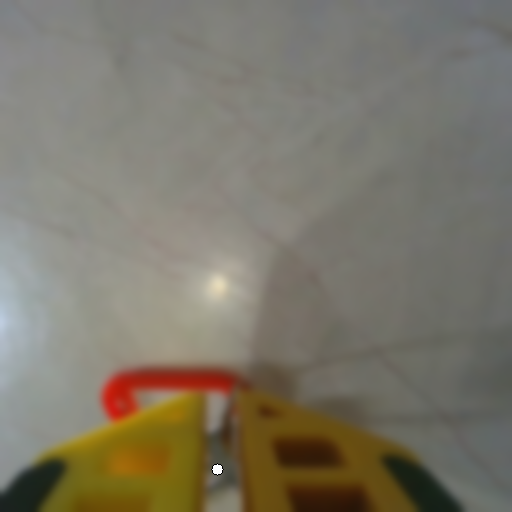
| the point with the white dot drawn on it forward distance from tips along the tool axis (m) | 0.008 |
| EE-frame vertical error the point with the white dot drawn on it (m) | down: 0.029 |
